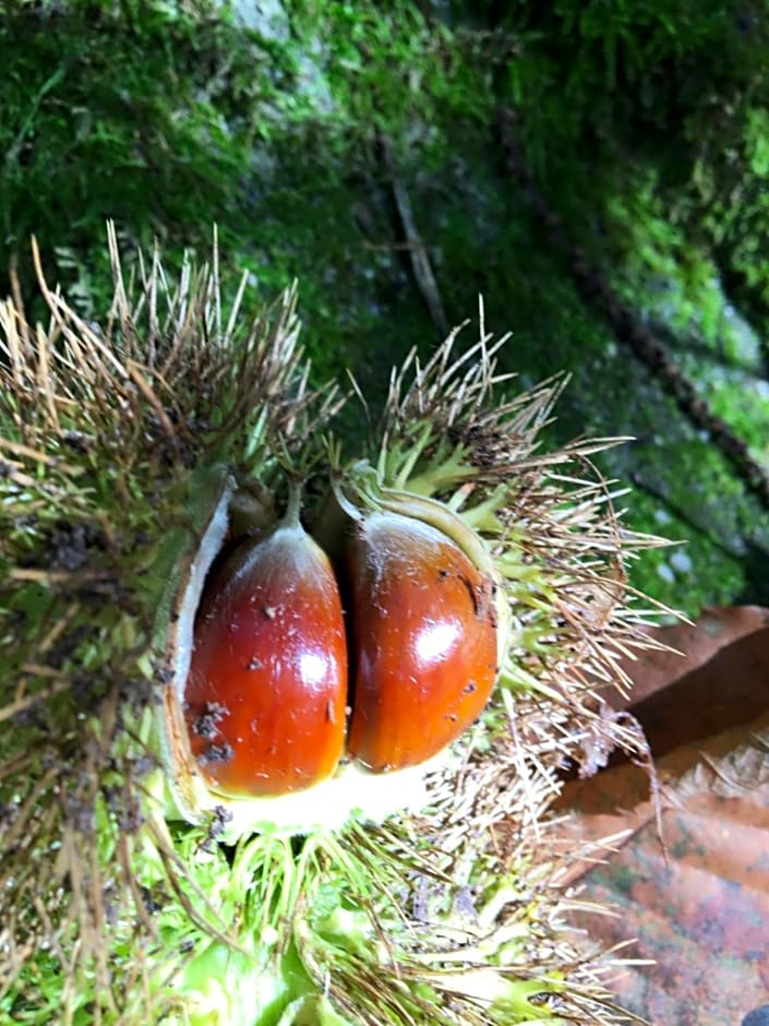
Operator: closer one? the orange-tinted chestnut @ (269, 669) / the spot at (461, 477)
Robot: The orange-tinted chestnut @ (269, 669)
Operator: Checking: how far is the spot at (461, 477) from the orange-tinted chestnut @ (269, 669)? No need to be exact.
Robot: 4 cm
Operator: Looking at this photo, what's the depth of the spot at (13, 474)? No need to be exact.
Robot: 14 cm
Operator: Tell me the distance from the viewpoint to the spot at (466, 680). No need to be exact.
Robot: 16 cm
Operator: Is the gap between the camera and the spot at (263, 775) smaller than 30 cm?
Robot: Yes
